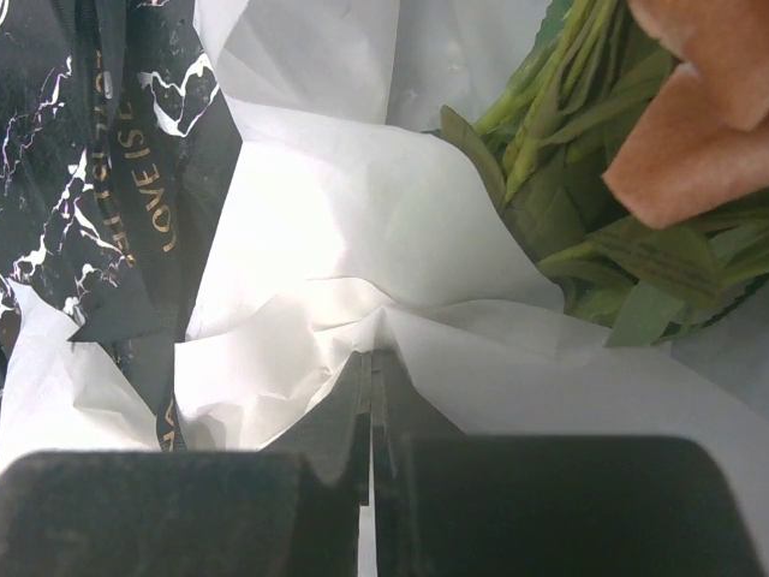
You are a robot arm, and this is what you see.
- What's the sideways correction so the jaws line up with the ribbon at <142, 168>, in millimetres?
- Left by 87 millimetres
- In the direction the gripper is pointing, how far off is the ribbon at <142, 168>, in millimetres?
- About 80 millimetres
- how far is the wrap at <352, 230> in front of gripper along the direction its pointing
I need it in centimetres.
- About 1.3 centimetres
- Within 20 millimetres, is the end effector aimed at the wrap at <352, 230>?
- No
